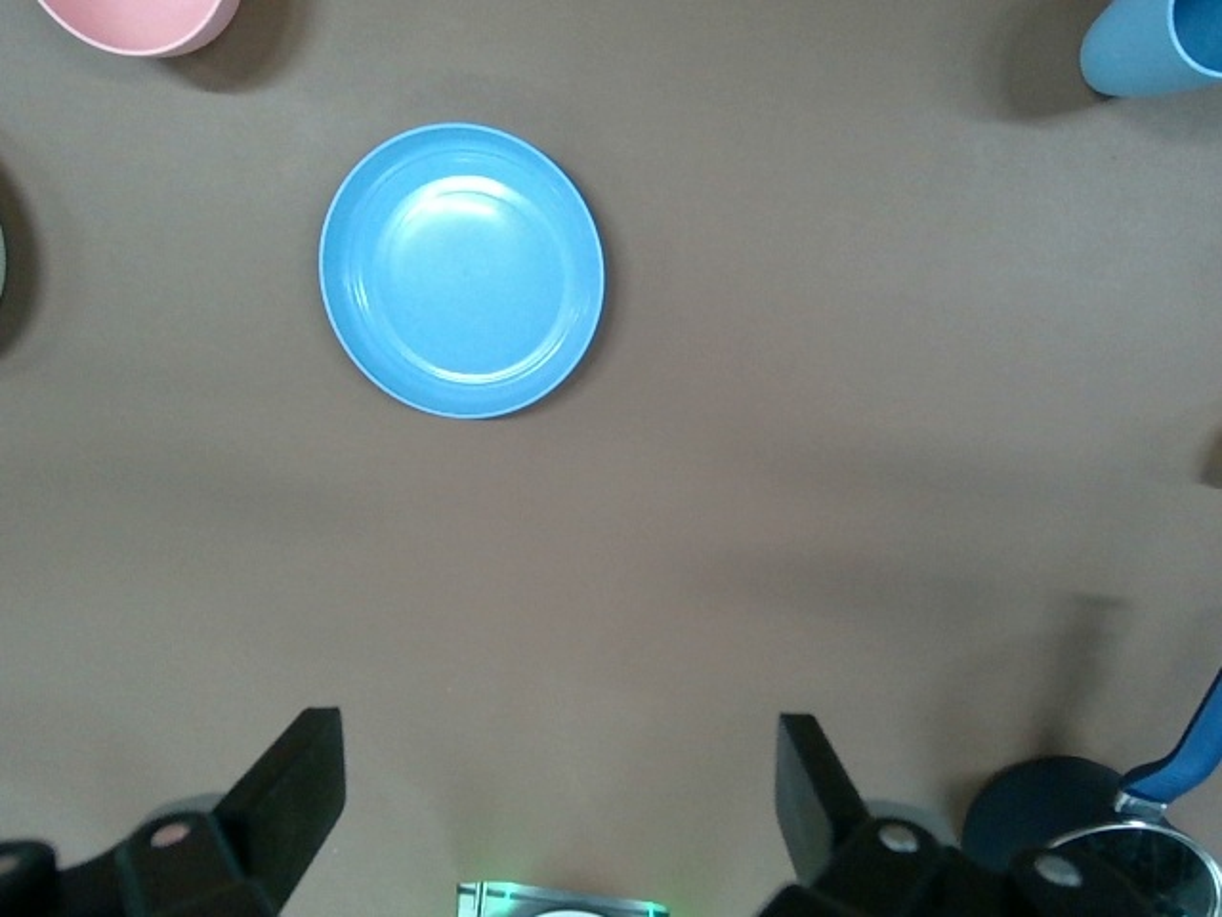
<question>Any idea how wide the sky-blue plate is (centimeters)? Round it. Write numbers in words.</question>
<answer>twenty centimetres</answer>
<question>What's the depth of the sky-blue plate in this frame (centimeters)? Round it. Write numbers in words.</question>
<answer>fifty-two centimetres</answer>
